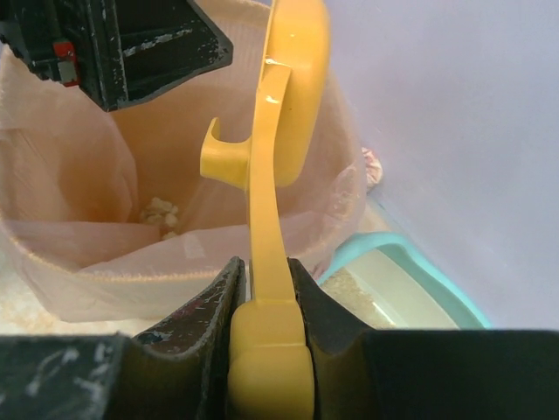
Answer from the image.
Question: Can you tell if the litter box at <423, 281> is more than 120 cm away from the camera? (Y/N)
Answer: N

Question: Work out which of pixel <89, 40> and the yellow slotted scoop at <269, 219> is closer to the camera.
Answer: The yellow slotted scoop at <269, 219>, it seems.

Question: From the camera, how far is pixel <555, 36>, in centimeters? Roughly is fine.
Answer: Maybe 37 cm.

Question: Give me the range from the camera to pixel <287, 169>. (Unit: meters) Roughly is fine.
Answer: I'd say 0.17 m.

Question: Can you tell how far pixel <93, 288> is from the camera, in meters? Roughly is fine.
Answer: Pixel <93, 288> sits about 0.22 m away.

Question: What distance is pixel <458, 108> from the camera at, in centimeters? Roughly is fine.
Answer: I'd say 49 cm.

